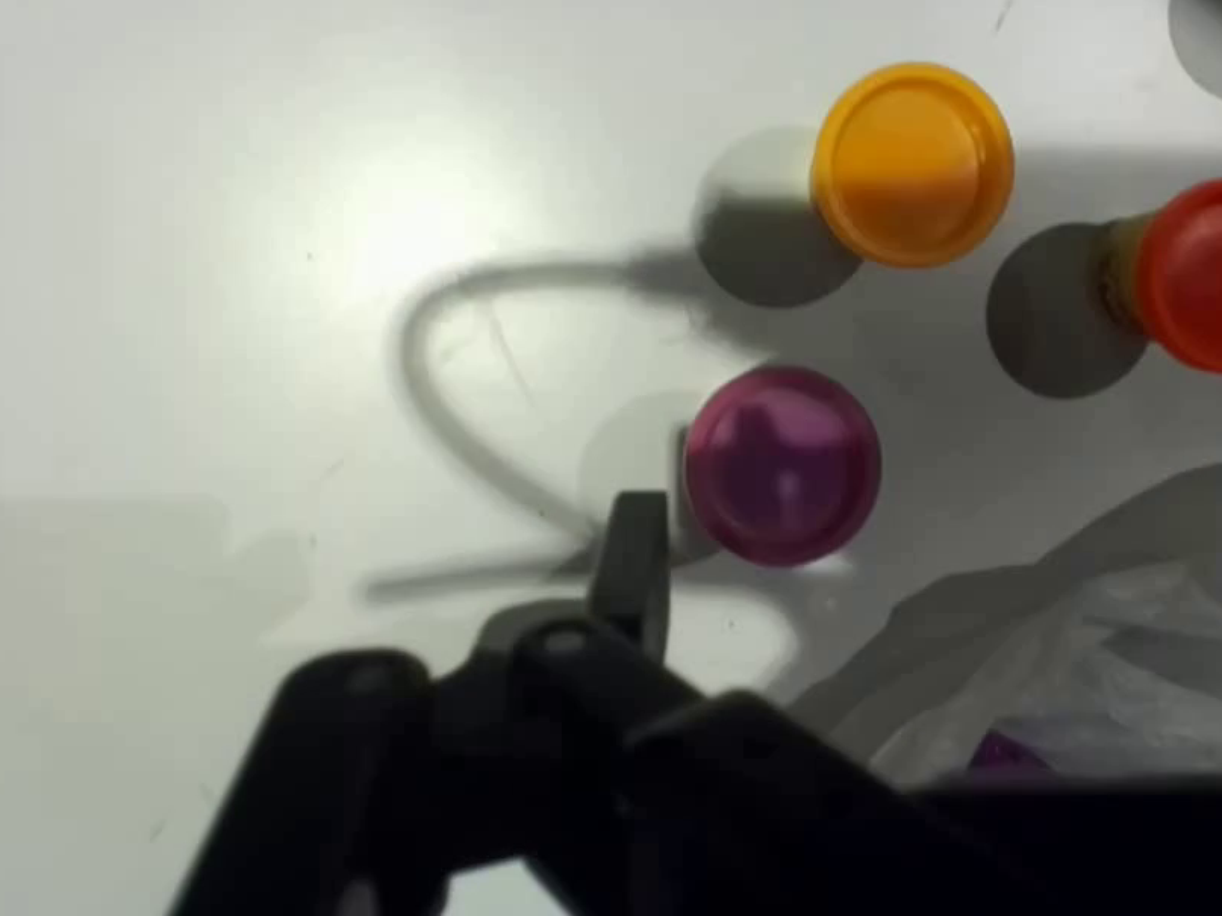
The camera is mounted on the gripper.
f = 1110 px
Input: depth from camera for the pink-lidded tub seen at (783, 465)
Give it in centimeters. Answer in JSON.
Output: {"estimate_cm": 28.4}
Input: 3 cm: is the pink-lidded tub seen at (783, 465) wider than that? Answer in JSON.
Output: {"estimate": true}
